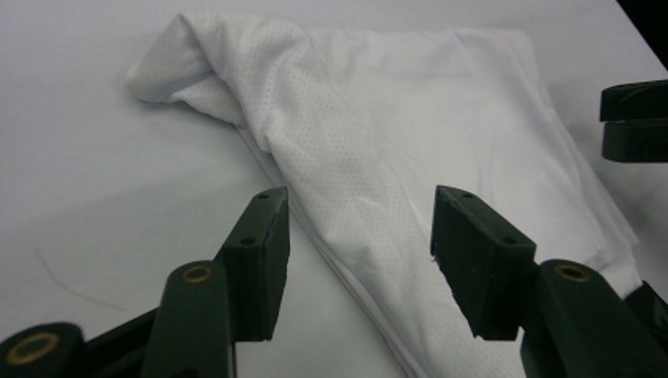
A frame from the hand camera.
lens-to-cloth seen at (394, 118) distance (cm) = 20.2
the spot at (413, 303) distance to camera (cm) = 15.5
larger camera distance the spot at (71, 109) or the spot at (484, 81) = spot at (484, 81)
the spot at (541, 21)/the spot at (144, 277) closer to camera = spot at (144, 277)
